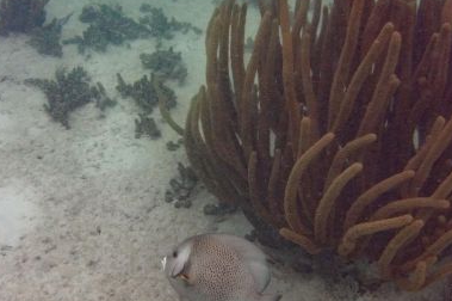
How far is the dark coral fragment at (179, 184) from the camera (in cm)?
383.4
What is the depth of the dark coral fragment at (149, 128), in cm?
461.3
